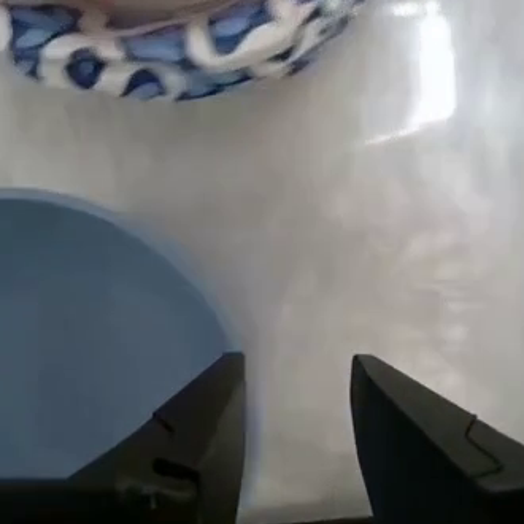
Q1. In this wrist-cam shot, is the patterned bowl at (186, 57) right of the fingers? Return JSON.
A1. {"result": false}

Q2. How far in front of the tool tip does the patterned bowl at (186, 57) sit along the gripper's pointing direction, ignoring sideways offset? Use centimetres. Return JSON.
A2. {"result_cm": 6.5}

